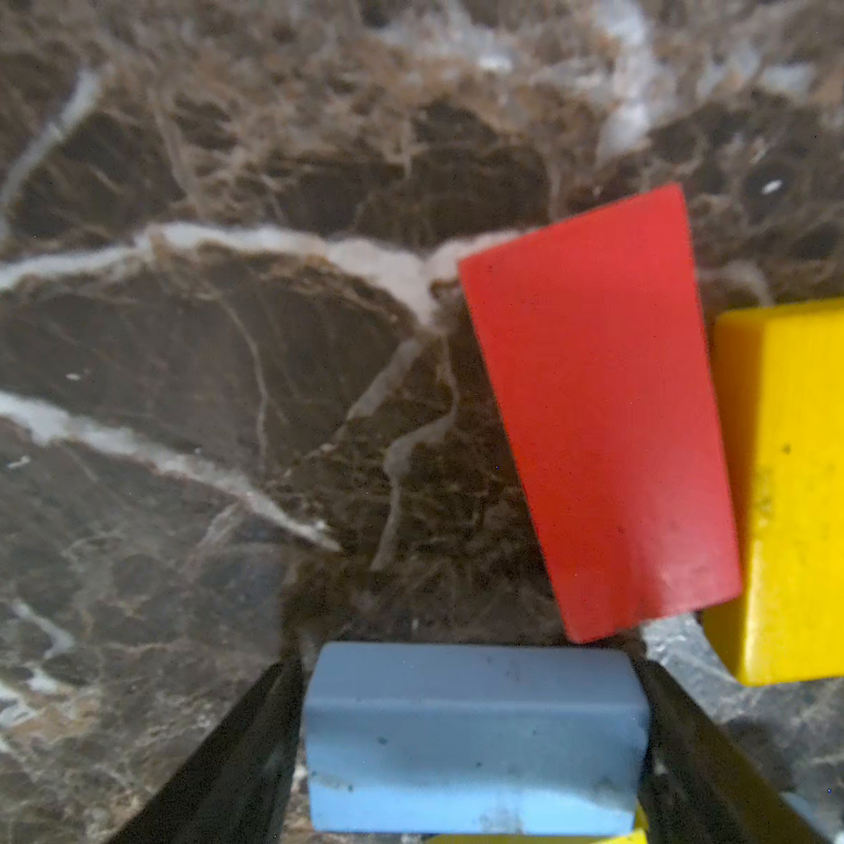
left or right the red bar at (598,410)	Right.
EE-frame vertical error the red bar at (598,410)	Up: 59 millimetres.
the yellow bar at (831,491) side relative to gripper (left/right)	Right.
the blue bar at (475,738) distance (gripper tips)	13 millimetres.
